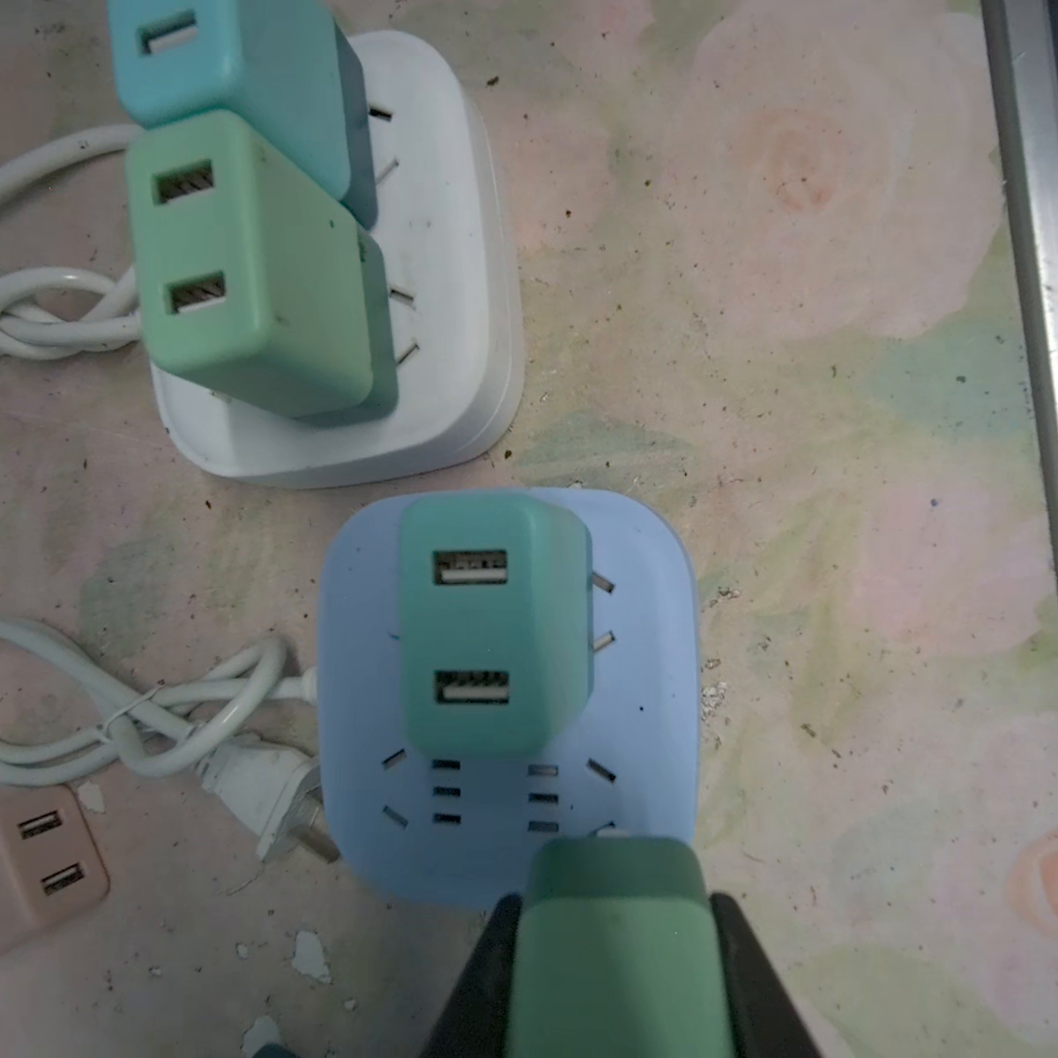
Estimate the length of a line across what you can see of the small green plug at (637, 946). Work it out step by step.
Physical size ≈ 2.5 cm
Endpoints: (515, 946), (720, 946)
Size in pixels = 720 − 515 = 205 px
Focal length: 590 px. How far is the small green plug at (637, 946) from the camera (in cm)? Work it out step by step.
Depth = focal length × physical size ÷ size in pixels = 590 × 2.5 ÷ 205 = 7.2 cm
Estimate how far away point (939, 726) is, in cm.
15.3
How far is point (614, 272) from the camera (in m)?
0.164
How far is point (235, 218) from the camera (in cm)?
10.0
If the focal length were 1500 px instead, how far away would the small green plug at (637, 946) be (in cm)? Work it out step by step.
Depth = focal length × physical size ÷ size in pixels = 1500 × 2.5 ÷ 205 = 18.3 cm
